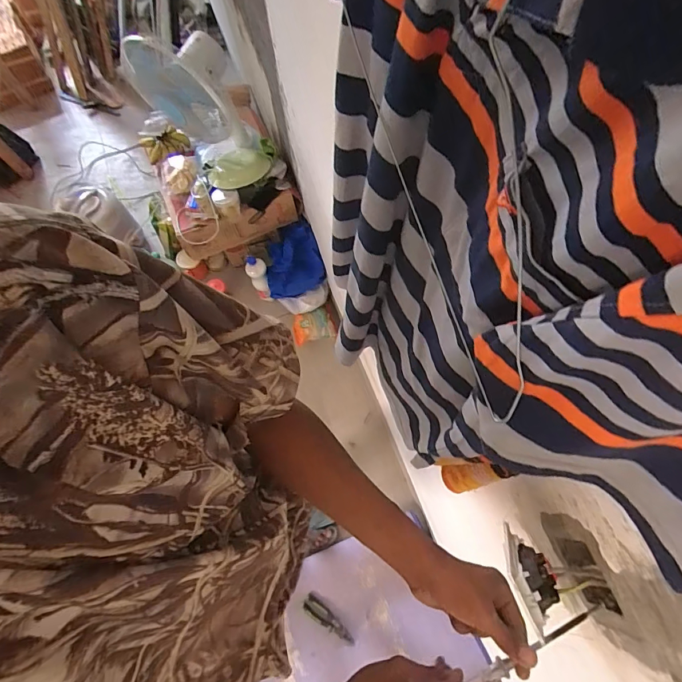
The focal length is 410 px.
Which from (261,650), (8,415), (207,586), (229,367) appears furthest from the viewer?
(261,650)

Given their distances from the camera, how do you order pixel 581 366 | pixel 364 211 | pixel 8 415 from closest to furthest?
1. pixel 8 415
2. pixel 581 366
3. pixel 364 211

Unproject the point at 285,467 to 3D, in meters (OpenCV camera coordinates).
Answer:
(-0.059, 0.132, 0.427)

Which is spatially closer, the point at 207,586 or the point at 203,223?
the point at 207,586

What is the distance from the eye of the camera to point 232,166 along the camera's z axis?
50.22 inches

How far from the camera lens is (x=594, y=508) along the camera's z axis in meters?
0.368

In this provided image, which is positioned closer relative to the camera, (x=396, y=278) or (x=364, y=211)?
(x=364, y=211)

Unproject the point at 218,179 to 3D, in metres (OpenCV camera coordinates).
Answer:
(-0.389, -0.513, 1.297)

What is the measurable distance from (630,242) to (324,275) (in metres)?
1.415

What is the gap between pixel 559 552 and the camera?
1.528ft

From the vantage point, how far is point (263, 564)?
1.376 ft

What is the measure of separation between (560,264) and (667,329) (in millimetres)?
57

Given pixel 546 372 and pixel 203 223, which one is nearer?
pixel 546 372

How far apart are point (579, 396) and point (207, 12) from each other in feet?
8.968

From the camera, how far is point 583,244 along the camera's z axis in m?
0.180

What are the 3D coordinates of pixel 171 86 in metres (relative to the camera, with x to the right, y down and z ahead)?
(-0.464, -0.695, 1.112)

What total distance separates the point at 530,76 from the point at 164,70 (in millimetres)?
1164

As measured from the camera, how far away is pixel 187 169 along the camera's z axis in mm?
1377

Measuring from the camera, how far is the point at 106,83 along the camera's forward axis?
2040 mm

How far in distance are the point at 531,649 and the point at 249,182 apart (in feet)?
4.277

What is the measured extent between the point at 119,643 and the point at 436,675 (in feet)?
0.995

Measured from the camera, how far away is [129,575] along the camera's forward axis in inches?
8.76

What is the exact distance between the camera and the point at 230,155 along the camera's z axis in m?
1.324
